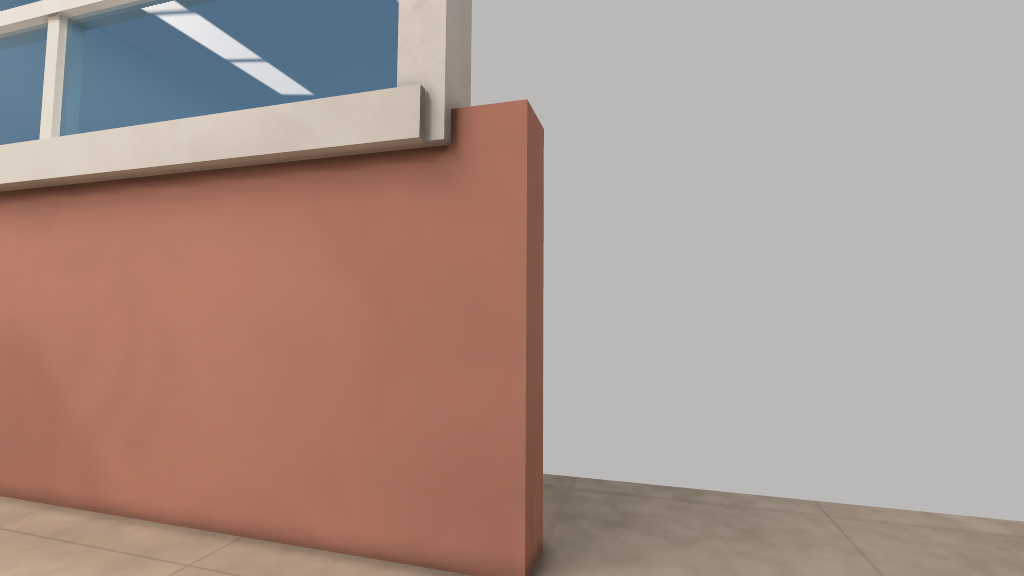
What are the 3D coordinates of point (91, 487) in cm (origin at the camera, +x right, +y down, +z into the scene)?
(-97.6, 46.3, 110.3)

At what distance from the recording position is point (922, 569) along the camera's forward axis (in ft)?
2.842

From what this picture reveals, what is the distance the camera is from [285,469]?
0.957 meters

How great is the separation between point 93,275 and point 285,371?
60.8cm

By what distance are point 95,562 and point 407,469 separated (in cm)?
59.3

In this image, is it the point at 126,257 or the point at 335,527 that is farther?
the point at 126,257

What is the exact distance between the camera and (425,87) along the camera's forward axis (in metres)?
0.891

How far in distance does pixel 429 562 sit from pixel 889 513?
1.071 m

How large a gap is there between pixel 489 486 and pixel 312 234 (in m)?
0.607

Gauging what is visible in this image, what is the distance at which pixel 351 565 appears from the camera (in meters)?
0.866

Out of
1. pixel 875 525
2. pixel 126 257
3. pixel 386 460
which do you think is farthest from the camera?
pixel 126 257

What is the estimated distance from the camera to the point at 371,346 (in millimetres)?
921

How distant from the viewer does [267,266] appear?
1.003 m

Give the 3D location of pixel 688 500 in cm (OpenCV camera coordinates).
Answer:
(44.3, 53.3, 119.1)

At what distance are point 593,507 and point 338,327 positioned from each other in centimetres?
73.1

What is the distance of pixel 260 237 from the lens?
101.3 centimetres

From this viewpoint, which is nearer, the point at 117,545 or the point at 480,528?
the point at 480,528

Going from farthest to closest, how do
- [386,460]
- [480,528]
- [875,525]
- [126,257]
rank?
[126,257]
[875,525]
[386,460]
[480,528]

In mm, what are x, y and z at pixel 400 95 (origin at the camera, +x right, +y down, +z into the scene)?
(-207, -358, 882)

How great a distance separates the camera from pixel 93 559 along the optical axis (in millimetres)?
881

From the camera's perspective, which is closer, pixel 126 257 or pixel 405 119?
pixel 405 119

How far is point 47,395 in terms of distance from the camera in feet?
3.818

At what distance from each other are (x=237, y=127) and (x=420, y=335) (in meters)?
0.588
